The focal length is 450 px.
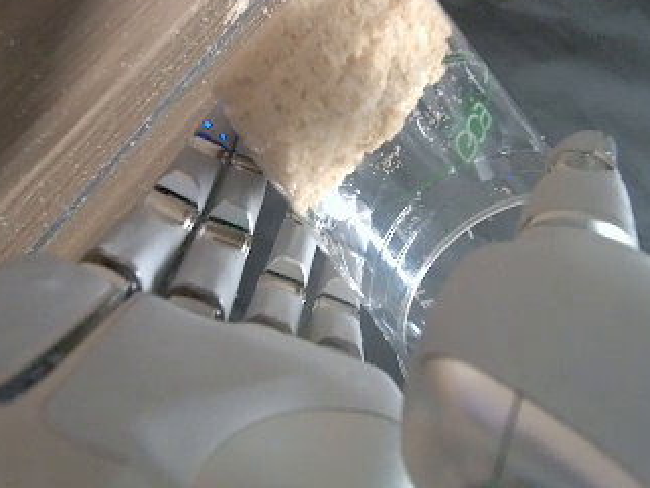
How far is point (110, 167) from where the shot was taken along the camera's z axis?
0.964ft

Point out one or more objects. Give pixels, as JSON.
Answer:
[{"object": "larger clear cup", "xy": [420, 144]}]

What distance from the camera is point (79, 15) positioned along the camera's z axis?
14.8cm

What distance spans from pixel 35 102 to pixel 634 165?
87.2cm

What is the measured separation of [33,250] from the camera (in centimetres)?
27.6

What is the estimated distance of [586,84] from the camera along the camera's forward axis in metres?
0.738

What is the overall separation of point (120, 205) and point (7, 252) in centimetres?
15.5

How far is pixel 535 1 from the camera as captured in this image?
0.716 metres

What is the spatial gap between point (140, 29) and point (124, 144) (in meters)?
0.109

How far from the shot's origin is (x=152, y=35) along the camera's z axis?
209 mm

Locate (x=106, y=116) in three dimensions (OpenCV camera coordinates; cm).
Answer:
(-11.3, -6.1, 22.9)

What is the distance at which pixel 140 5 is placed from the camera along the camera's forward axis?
7.05 inches

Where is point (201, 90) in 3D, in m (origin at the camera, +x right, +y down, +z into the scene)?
(-0.101, -0.116, 0.360)

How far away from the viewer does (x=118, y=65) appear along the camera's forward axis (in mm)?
200

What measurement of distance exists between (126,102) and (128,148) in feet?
0.222
